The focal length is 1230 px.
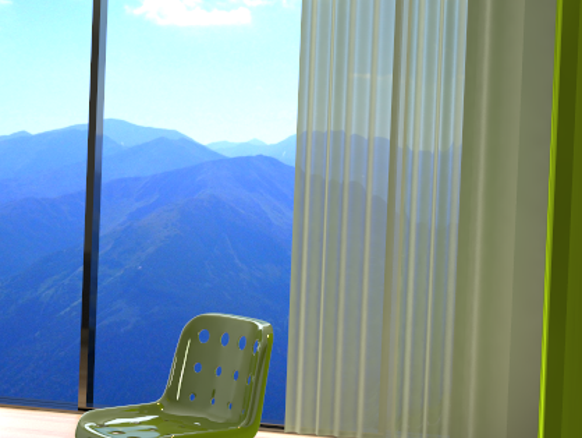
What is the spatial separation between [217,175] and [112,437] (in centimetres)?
867

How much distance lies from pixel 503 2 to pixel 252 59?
682 centimetres

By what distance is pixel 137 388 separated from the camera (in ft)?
40.7

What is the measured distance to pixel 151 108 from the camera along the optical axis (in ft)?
40.5

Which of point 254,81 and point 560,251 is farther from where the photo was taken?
point 254,81

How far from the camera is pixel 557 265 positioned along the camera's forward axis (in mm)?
3277

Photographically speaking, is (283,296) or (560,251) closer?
(560,251)

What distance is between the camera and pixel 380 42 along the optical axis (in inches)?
224

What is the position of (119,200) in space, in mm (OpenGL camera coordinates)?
(-1732, 189, -12339)

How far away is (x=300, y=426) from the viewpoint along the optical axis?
5.82 meters

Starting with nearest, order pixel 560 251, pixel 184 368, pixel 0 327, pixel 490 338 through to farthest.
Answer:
pixel 560 251 → pixel 184 368 → pixel 490 338 → pixel 0 327

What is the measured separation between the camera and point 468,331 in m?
5.70

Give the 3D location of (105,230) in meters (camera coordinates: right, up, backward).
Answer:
(-1.87, -0.12, -12.34)

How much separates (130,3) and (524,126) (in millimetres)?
7286

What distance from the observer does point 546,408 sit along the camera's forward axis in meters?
3.29

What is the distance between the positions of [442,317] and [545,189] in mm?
749

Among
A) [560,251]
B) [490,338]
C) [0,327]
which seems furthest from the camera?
[0,327]

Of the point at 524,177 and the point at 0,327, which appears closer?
the point at 524,177

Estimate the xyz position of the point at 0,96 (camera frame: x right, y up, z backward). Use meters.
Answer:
(-2.86, 1.20, -12.00)

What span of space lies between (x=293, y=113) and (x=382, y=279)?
6.63 m

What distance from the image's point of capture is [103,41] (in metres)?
6.22

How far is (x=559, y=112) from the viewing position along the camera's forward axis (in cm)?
327

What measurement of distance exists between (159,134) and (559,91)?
931 cm
